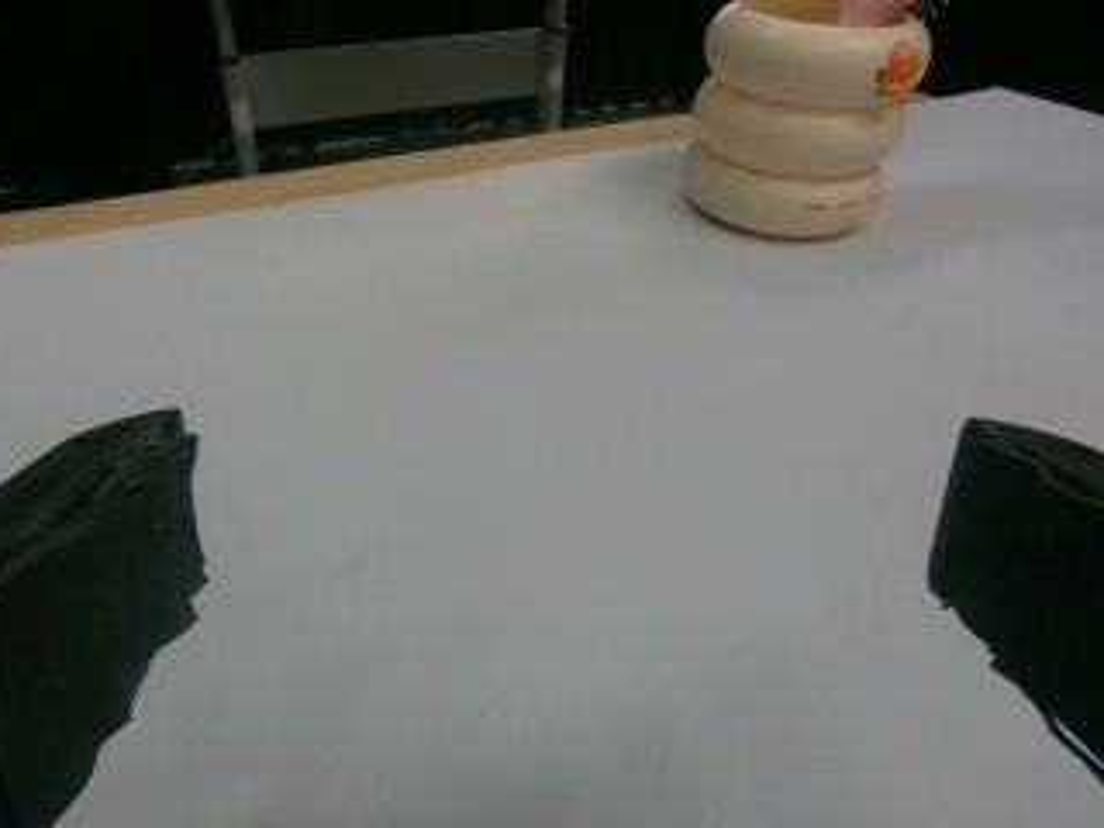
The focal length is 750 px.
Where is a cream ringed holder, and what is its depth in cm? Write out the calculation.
Position in the image: (802, 122)
Edge pixels: (699, 95), (903, 129)
Size in pixels = √((903 - 699)² + (129 - 95)²) = 207 px
Real size ≈ 9.8 cm
Depth = focal length · real size / size in pixels = 750 · 9.8 / 207 = 35.5 cm
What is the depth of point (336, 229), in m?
0.385
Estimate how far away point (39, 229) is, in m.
0.426
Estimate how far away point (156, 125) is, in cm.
153.6
